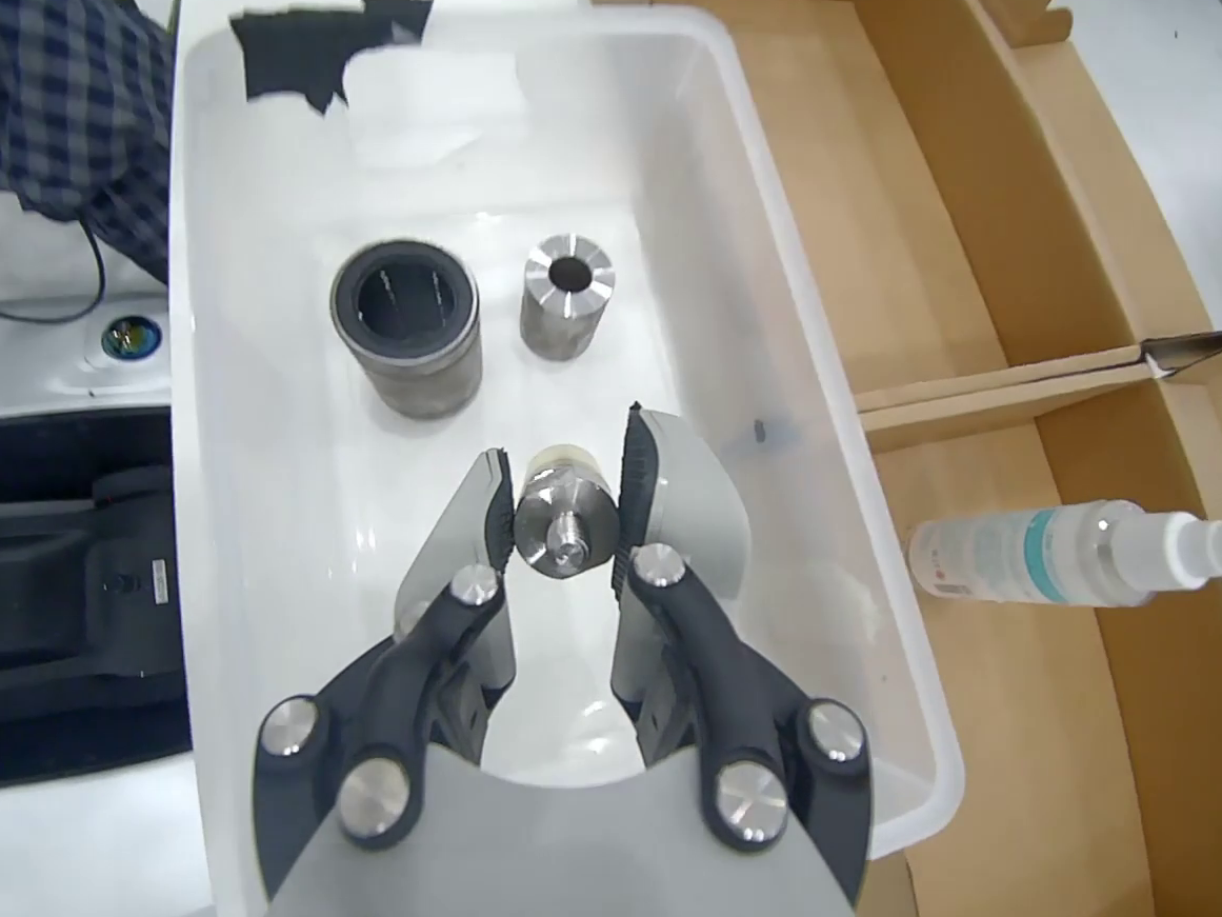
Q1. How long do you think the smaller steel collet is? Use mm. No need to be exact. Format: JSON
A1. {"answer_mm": 57}

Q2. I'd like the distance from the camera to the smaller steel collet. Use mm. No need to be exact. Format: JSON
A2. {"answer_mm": 207}

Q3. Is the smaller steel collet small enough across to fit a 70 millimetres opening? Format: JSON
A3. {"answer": true}

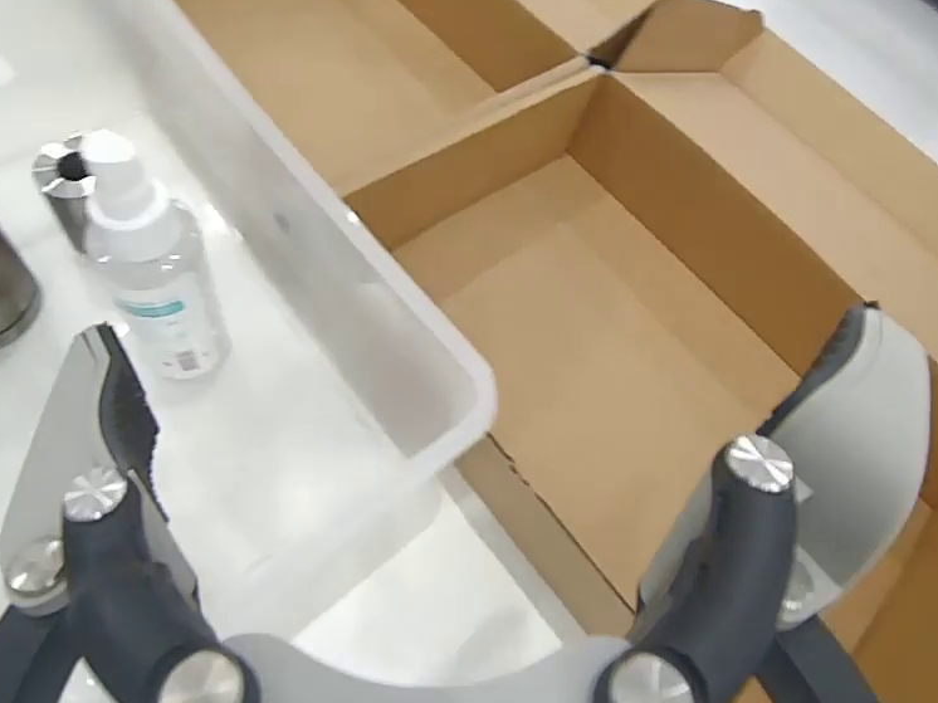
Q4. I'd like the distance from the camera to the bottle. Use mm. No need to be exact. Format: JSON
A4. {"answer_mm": 214}

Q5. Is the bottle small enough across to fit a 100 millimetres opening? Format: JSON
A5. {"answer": true}

